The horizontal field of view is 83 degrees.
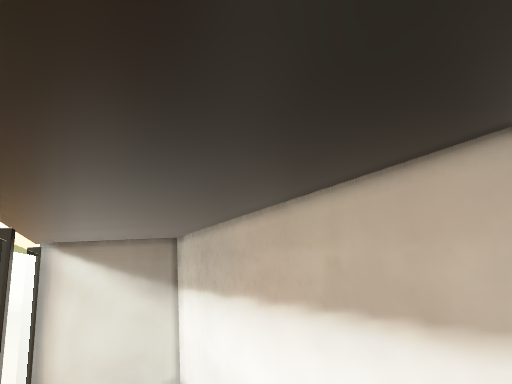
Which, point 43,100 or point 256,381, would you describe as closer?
point 43,100

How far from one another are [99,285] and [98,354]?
0.298 m

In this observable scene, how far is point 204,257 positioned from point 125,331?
0.569 metres

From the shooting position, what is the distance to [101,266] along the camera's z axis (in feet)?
4.517

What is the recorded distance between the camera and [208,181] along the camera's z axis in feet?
1.654

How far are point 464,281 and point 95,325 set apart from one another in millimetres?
1451

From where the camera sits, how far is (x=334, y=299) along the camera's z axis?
0.602m

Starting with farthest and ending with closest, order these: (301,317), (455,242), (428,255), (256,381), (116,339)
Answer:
1. (116,339)
2. (256,381)
3. (301,317)
4. (428,255)
5. (455,242)

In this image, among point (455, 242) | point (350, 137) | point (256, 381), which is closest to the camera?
point (350, 137)

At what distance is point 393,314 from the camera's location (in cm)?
48.9

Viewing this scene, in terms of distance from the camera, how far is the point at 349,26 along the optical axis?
17.8 cm

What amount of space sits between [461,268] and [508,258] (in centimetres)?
5.7

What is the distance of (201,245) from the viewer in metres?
1.267

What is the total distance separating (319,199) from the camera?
2.140 ft

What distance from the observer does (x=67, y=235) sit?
3.582 ft

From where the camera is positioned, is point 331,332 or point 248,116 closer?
point 248,116

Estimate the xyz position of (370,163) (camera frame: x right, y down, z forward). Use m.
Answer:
(0.190, -0.047, 0.479)

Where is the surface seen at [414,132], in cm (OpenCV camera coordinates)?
(19.8, -7.4, 35.9)

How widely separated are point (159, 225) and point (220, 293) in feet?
1.114

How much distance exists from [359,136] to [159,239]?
1.387m

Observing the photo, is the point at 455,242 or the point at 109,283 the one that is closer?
the point at 455,242

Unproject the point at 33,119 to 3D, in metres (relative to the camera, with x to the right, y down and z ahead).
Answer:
(-0.196, -0.064, 0.254)

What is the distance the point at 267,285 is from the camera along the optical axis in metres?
0.816
